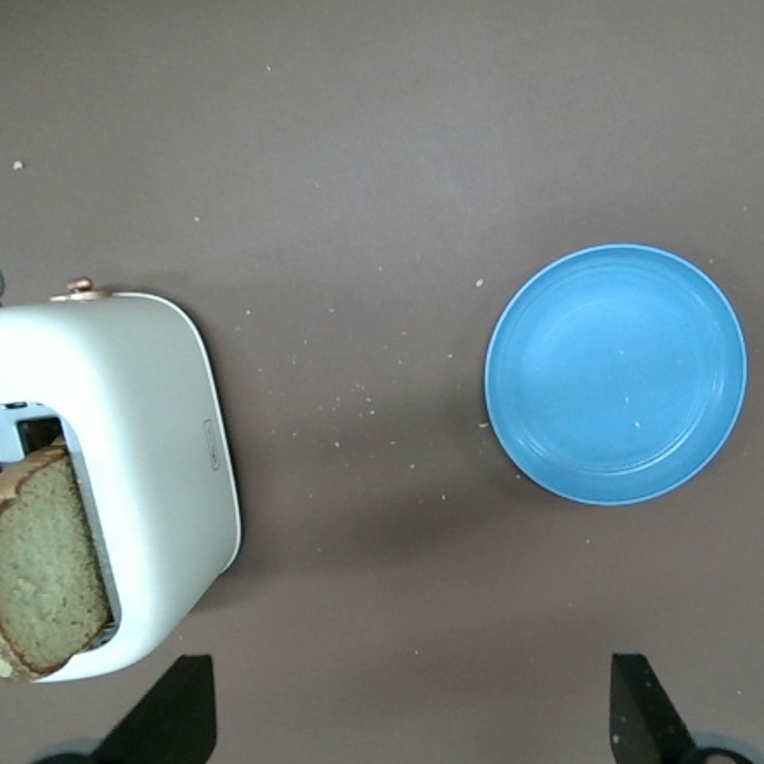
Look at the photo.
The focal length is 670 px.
Operator: If a crop mistakenly cut the bread at (2,574) out of the photo, which half was kept, left or right?
Robot: Right.
Operator: Sliding the toaster at (141,423) away from the bread at (2,574)? Push it right or left, as the camera sees it?
Robot: Right.
